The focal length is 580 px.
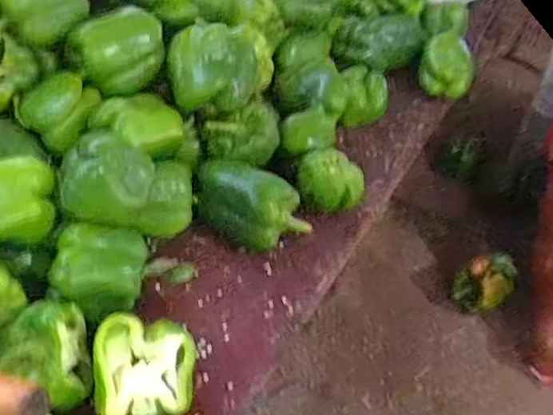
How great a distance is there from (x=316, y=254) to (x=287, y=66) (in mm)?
342

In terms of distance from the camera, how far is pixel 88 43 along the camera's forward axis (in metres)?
0.65

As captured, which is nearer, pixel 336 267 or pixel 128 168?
pixel 128 168

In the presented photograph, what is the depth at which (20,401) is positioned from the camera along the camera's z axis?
15.26 inches

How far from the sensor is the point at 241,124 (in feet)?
2.33

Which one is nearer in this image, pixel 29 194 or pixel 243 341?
pixel 29 194

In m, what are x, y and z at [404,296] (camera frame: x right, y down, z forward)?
(0.223, 0.155, 1.009)

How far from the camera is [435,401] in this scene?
0.94m

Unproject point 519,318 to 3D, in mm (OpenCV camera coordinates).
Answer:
(395, 181, 947)

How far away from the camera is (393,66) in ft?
3.35

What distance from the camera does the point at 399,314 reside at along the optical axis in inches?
39.56

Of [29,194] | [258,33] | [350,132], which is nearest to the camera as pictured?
[29,194]

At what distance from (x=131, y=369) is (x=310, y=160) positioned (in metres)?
0.34

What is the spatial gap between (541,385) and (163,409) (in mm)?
699

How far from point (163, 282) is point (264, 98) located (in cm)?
31.3

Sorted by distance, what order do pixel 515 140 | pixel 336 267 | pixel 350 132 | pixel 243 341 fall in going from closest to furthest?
pixel 243 341, pixel 336 267, pixel 350 132, pixel 515 140

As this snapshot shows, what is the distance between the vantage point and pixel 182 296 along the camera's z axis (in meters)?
0.63

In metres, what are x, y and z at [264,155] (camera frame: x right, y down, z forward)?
(-0.015, -0.064, 0.716)

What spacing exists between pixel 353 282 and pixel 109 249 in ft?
1.88

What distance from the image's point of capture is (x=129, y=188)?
1.831 ft

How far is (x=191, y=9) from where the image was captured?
721 mm

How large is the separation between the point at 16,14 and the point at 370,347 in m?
0.73

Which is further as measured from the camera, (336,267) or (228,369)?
(336,267)
